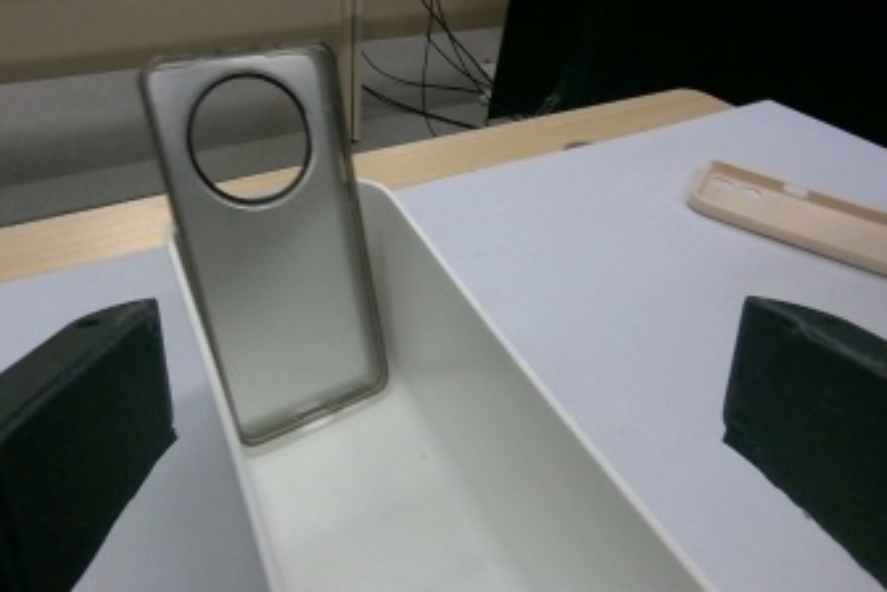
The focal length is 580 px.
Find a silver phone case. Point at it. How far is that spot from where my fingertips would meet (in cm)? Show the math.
Where the fingertips would meet: pixel (449, 313), depth ~ 11.4 cm
Silver phone case: pixel (275, 249), depth ~ 24.7 cm
Ahead = object depth - fingertip depth = 24.7 - 11.4 = 13.3 cm
Right of the fingertips ~ -6.3 cm
Down from the fingertips ~ -1.9 cm
Straight-line distance = sqrt(ahead**2 + right**2 + down**2) = sqrt(13.3**2 + (-6.3)**2 + (-1.9)**2) = 14.8 cm
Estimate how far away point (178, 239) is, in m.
0.224
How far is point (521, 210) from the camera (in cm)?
42.9
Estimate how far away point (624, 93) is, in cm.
147.4
